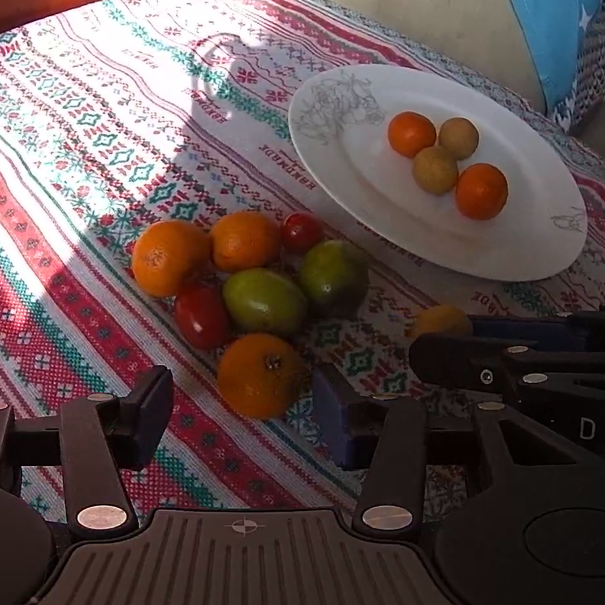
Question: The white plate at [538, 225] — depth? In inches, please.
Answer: 9.9 inches

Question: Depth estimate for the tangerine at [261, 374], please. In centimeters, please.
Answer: 16.1 centimeters

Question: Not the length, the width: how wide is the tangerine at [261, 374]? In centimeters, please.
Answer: 3.0 centimeters

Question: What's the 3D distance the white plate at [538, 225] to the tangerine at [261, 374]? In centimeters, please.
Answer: 19.9 centimeters

